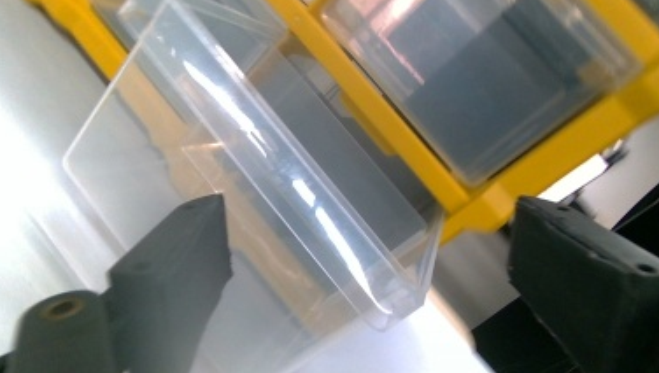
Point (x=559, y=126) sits sixteen centimetres from the camera.
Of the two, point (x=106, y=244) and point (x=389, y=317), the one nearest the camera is point (x=389, y=317).
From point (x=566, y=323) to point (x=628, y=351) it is one centimetre.
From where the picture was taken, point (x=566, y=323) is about seven centimetres away.
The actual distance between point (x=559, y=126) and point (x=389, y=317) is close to twelve centimetres.
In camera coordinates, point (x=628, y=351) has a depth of six centimetres.
